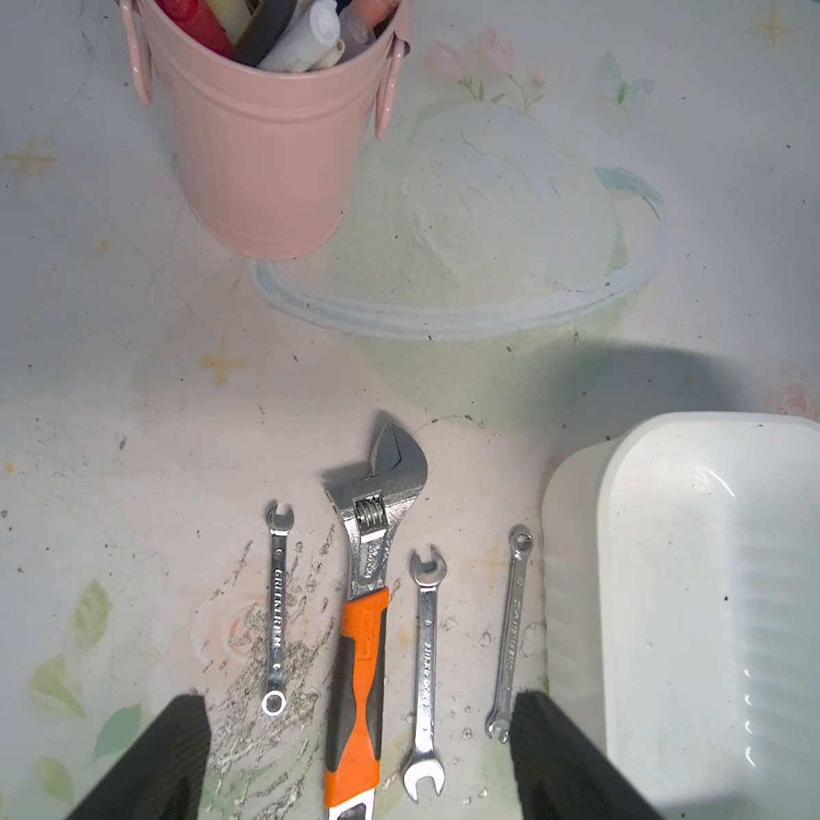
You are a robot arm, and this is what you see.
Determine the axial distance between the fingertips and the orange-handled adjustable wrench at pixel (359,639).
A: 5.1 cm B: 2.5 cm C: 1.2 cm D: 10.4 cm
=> D
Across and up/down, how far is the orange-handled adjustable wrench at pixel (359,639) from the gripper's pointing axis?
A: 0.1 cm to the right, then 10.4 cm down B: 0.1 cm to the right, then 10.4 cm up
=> A
